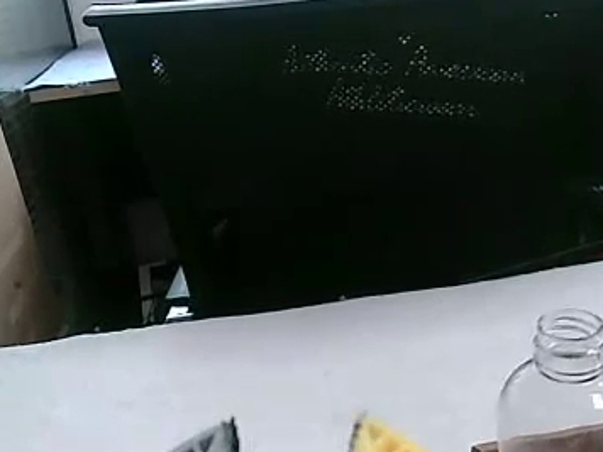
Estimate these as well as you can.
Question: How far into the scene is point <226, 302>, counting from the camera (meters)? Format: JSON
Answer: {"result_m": 0.715}

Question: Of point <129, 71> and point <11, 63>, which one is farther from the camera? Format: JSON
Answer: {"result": "point <11, 63>"}

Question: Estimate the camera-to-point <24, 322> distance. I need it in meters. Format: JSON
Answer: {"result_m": 1.308}

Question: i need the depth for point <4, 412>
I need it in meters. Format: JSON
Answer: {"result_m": 0.417}

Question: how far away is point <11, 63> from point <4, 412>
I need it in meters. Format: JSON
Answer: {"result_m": 1.267}

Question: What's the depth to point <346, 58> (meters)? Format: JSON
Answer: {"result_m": 0.524}

